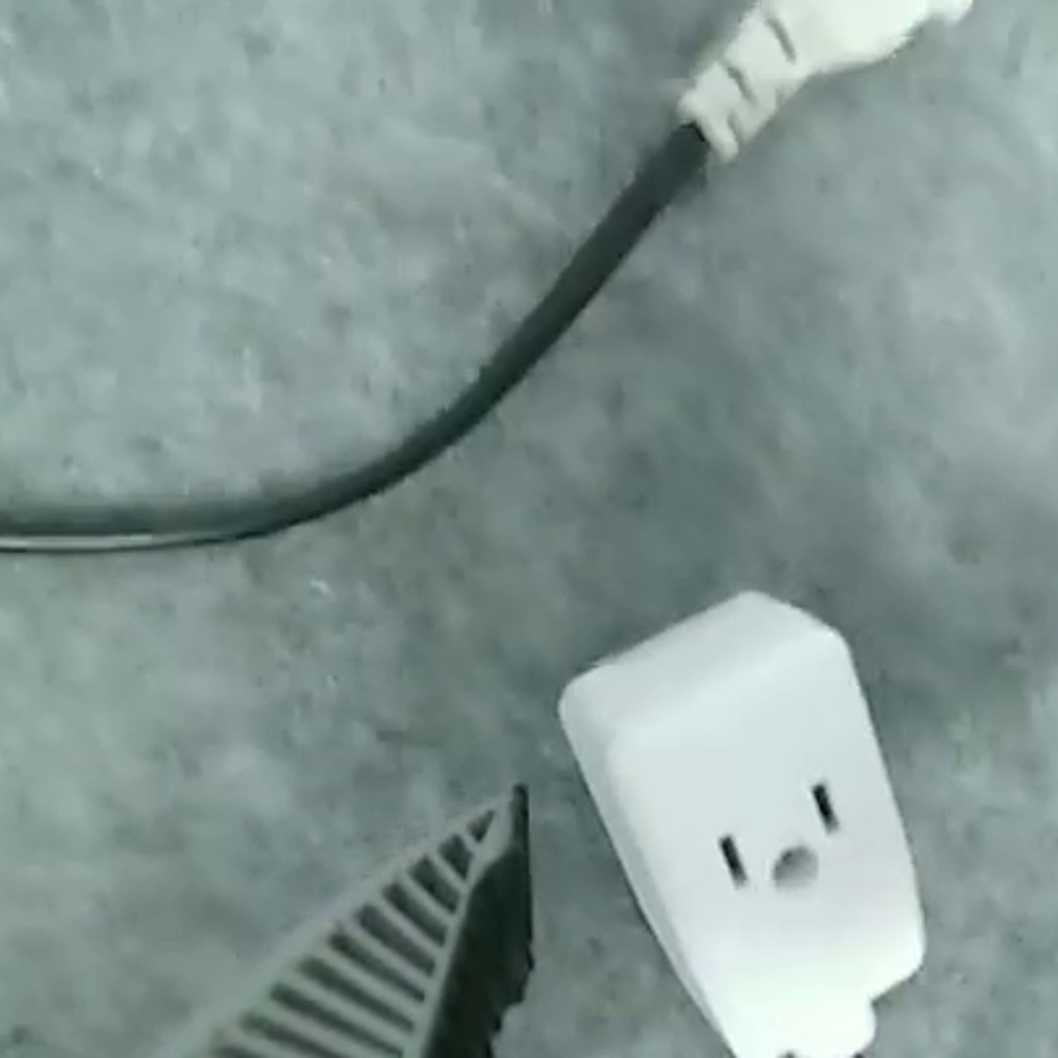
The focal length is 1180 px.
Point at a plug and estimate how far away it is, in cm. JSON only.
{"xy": [721, 739], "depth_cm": 12.8}
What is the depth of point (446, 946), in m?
0.097
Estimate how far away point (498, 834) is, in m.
0.111
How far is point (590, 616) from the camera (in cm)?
14.7
